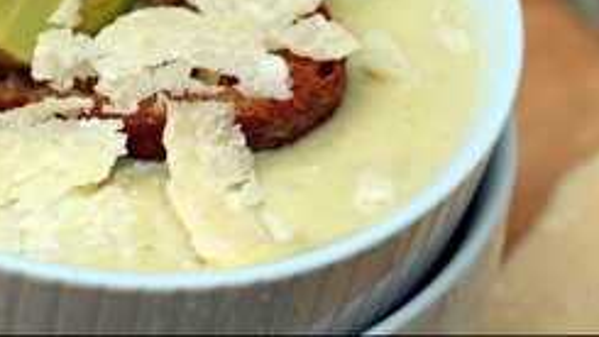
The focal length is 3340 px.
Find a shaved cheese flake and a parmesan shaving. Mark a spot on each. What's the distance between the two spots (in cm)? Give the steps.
Shaved cheese flake: pixel (160, 57), depth ≈ 50.1 cm
Parmesan shaving: pixel (204, 35), depth ≈ 50.9 cm
Gap in the image plane ≈ 0.7 cm
Depth gap = 50.9 - 50.1 = 0.8 cm
Total distance = √(gap in the image plane² + depth gap²) = √(0.7² + 0.8²) = 1.1 cm
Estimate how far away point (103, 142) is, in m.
0.485
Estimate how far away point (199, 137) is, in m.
0.489
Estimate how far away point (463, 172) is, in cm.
49.3
